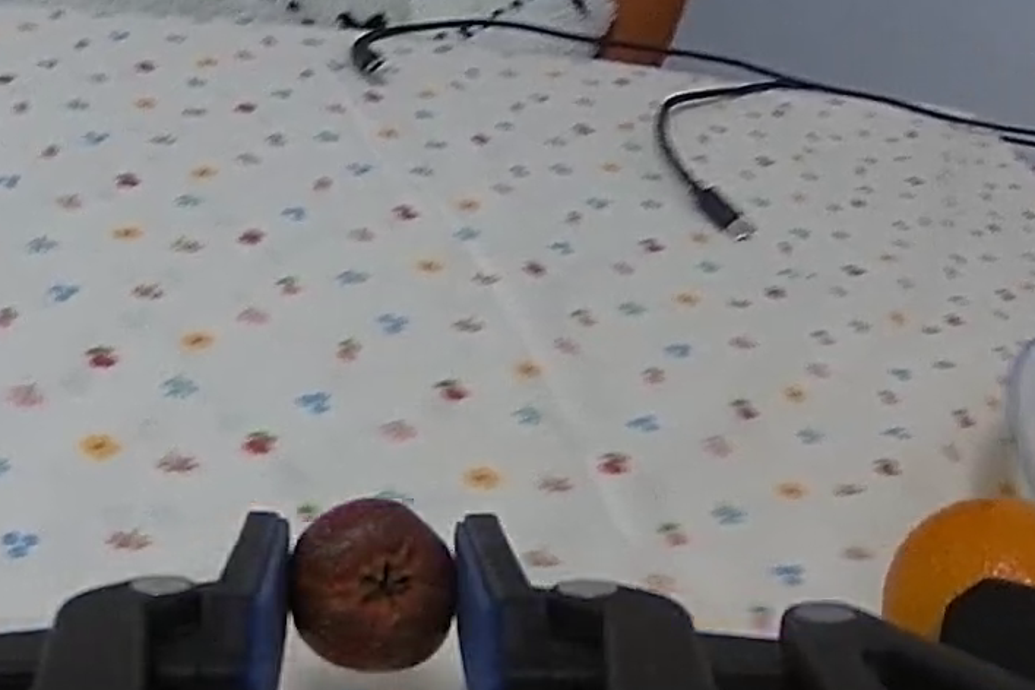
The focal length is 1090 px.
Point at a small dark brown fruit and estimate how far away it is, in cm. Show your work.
Position in the image: (370, 569)
Endpoints: (372, 499), (372, 671)
Apparent span = 671 − 499 = 172 px
Actual span ≈ 2.3 cm
Distance = focal length × actual span ÷ apparent span = 1090 × 2.3 ÷ 172 = 14.6 cm
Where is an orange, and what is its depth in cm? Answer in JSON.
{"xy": [971, 543], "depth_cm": 15.9}
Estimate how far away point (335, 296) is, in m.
0.30
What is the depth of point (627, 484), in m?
0.26
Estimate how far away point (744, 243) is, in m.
0.39
